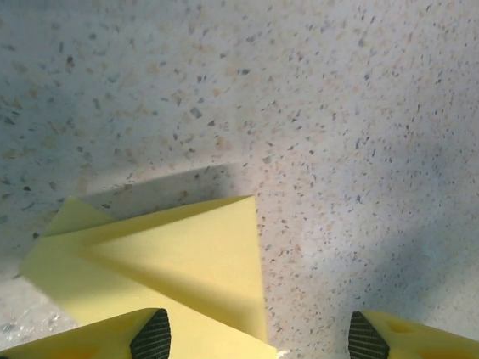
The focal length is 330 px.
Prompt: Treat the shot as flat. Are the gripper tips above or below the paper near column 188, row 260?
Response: Below.

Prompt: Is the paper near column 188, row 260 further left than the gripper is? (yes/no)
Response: Yes.

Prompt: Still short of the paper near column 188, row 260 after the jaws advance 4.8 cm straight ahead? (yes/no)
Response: No.

